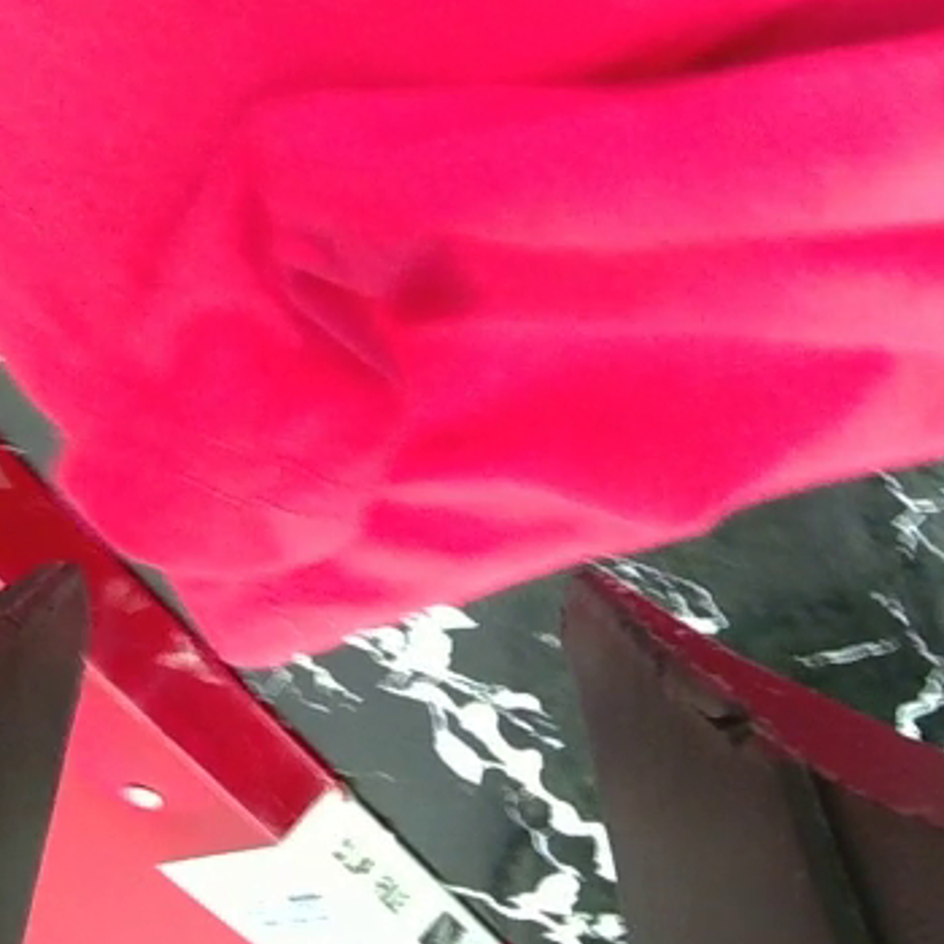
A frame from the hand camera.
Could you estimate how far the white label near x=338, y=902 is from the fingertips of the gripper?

about 5.0 inches

